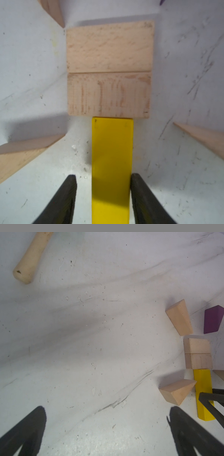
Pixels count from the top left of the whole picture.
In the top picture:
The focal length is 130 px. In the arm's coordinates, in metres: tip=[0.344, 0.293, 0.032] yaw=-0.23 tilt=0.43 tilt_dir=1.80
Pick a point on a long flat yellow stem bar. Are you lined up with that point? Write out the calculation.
Long flat yellow stem bar: at (112, 155)
Going straight down, the gripper lands at: (102, 181)
Gap right in the picture ≈ 0.007 m
Gap up in the picture ≈ 0.020 m
Picture right, in the arm's axes = (cos(yaw), sin(yaw)) = (cos(-0.23), sin(-0.23)) = (0.974, -0.228)
Picture up, in the arm's axes = (-sin(yaw), cos(yaw)) = (0.228, 0.974)
Move = gap right * picture right + gap up * picture up = 0.007 * (0.974, -0.228) + 0.020 * (0.228, 0.974) = (0.011, 0.018) m
Target = tip + move = (0.344, 0.293) + (0.011, 0.018) = (0.355, 0.311) m
Length of the move = sqrt(0.011^2 + 0.018^2) = 0.021 m
Lined up (within 0.02 m)? 0.021 >= 0.02, so no
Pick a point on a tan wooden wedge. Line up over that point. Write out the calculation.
Tan wooden wedge: at (12, 157)
Going straight down, the gripper lands at: (102, 181)
Gap right in the picture ≈ -0.065 m
Gap up in the picture ≈ 0.018 m
Picture right, in the arm's axes = (cos(yaw), sin(yaw)) = (cos(-0.23), sin(-0.23)) = (0.974, -0.228)
Picture up, in the arm's axes = (-sin(yaw), cos(yaw)) = (0.228, 0.974)
Move = gap right * picture right + gap up * picture up = -0.065 * (0.974, -0.228) + 0.018 * (0.228, 0.974) = (-0.059, 0.032) m
Target = tip + move = (0.344, 0.293) + (-0.059, 0.032) = (0.285, 0.325) m
Length of the move = sqrt((-0.059)^2 + 0.032^2) = 0.067 m
Lined up to begin with (within 0.02 m)? 0.067 >= 0.02, so no
